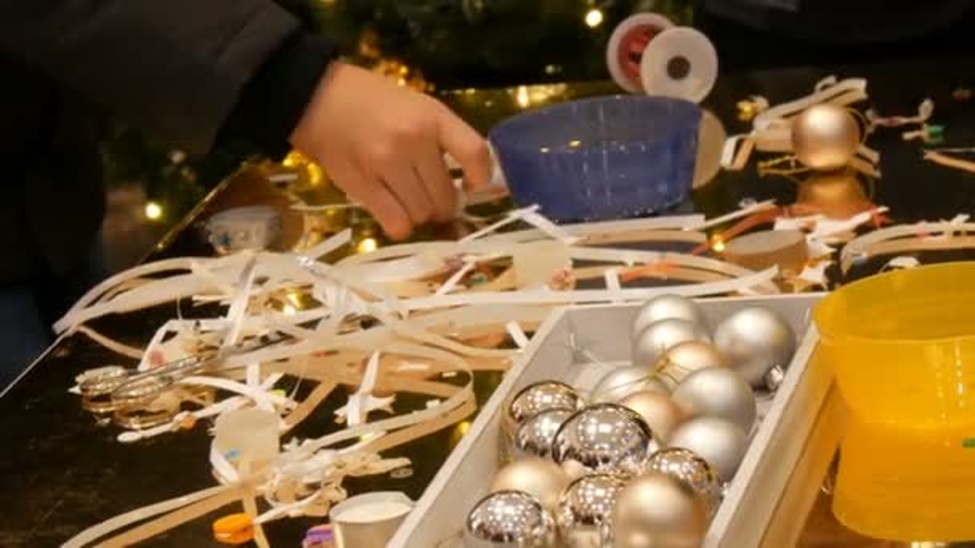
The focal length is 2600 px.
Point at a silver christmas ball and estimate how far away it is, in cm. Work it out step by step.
Position in the image: (605, 439)
Edge pixels: (555, 438), (656, 443)
Apparent span = √((656 - 555)² + (443 - 438)²) = 101 px
Real span ≈ 5.9 cm
Distance = focal length × real span / apparent span = 2600 × 5.9 / 101 = 151.9 cm
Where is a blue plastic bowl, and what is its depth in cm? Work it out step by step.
Position in the image: (600, 156)
Edge pixels: (501, 164), (696, 149)
Apparent span = √((696 - 501)² + (164 - 149)²) = 196 px
Real span ≈ 15.0 cm
Distance = focal length × real span / apparent span = 2600 × 15.0 / 196 = 199.0 cm
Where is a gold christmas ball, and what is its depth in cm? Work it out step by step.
Position in the image: (533, 481)
Edge pixels: (494, 476), (566, 486)
Apparent span = √((566 - 494)² + (486 - 476)²) = 73 px
Real span ≈ 4.2 cm
Distance = focal length × real span / apparent span = 2600 × 4.2 / 73 = 149.6 cm
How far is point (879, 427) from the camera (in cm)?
154.9
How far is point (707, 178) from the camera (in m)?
2.031
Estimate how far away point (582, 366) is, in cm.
170.3
